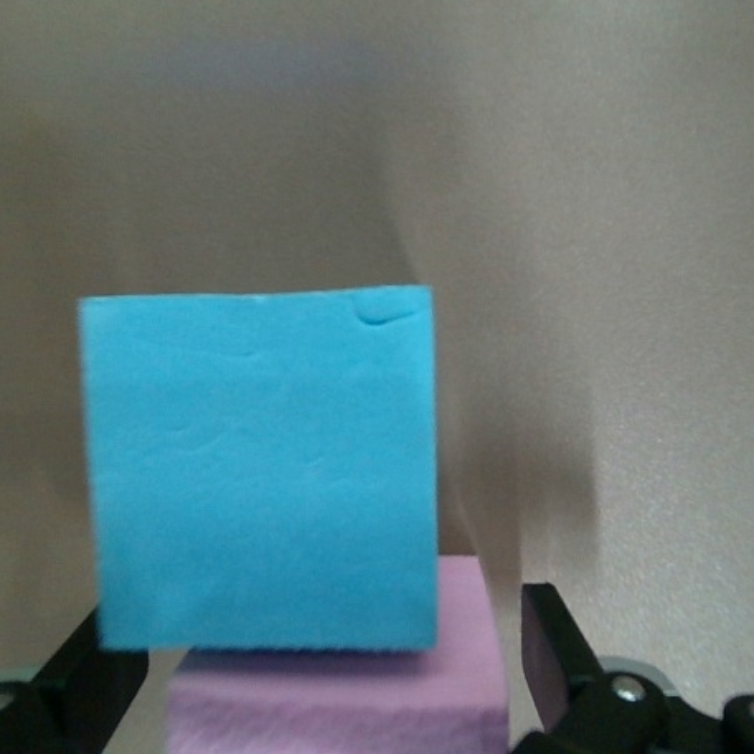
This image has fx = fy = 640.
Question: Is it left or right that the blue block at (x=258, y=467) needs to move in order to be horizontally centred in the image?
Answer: right

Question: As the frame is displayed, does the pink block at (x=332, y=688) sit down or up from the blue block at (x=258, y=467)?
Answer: down

